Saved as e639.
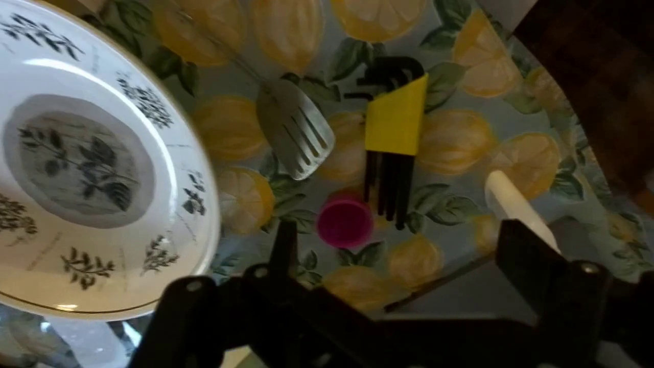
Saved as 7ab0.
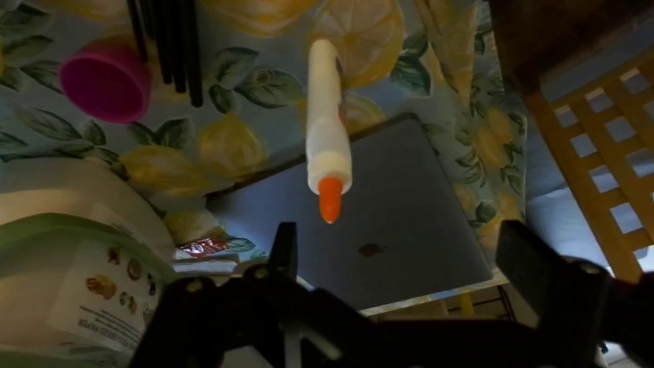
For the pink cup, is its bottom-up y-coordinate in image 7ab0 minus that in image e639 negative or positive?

positive

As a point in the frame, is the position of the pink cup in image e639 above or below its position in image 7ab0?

below

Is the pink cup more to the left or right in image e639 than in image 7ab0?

right

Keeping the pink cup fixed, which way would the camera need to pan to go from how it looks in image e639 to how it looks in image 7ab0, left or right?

right

